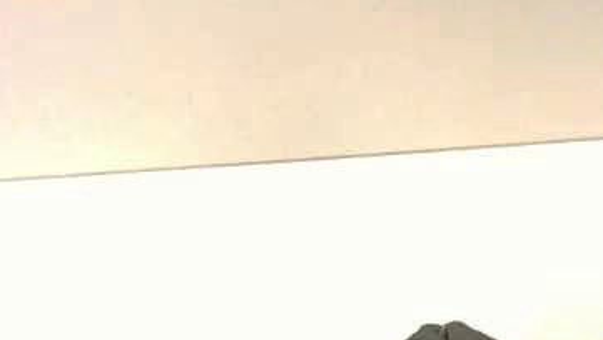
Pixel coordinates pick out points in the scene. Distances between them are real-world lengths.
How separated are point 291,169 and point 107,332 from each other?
18.0 centimetres

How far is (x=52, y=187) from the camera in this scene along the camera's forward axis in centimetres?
57.5

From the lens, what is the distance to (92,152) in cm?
56.5

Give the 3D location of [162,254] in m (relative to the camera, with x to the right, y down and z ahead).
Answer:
(-0.094, 0.059, 0.516)

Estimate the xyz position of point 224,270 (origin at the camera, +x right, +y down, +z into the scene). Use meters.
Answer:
(-0.051, 0.069, 0.500)

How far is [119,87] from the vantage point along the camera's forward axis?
0.525 metres

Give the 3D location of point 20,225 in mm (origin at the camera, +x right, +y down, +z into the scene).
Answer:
(-199, 42, 548)

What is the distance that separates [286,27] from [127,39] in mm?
104

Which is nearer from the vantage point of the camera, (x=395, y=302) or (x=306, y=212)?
(x=395, y=302)

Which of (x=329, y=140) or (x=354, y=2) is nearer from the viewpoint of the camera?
(x=354, y=2)

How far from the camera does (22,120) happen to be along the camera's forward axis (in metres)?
0.545

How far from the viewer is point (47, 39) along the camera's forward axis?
1.646ft

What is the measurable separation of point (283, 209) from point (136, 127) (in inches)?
4.78

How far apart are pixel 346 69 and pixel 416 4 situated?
0.068 meters

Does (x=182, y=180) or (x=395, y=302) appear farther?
(x=182, y=180)

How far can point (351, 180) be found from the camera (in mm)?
548

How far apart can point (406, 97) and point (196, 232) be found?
0.179 metres

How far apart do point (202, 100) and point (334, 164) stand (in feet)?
0.359

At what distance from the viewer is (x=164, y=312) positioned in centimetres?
48.0

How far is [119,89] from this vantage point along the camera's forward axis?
52.7 centimetres

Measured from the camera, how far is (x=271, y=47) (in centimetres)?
50.1
